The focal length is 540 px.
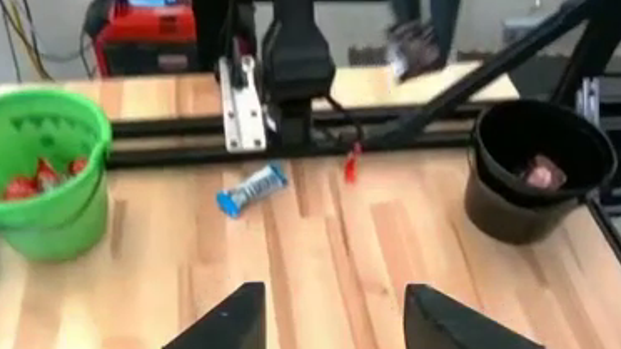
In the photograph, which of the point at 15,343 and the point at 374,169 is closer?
the point at 15,343

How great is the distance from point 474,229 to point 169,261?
359 millimetres

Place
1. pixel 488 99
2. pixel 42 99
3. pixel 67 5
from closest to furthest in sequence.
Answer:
pixel 42 99
pixel 488 99
pixel 67 5

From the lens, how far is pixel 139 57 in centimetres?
175.5

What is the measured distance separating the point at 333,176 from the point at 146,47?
1.247 meters

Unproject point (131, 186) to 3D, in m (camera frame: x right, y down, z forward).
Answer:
(-0.222, 0.015, 0.658)

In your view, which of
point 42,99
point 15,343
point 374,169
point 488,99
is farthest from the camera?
point 488,99

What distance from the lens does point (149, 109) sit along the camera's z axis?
751 mm

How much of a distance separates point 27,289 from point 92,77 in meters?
1.415

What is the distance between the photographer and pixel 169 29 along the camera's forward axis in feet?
5.572

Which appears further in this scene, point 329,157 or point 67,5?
point 67,5

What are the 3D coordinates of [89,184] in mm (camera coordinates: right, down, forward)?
(-210, 10, 505)

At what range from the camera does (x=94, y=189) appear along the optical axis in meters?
0.519

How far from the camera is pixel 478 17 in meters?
2.549

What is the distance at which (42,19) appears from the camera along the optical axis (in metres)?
2.363

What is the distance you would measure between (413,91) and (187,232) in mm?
399

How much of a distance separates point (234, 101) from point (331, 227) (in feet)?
0.767

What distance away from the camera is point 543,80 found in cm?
82.7

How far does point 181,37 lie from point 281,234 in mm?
1258

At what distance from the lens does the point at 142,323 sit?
1.761 feet

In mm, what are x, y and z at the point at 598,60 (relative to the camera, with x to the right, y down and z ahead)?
(343, -134, 666)

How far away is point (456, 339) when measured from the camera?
0.262 feet

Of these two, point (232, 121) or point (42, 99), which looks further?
point (232, 121)
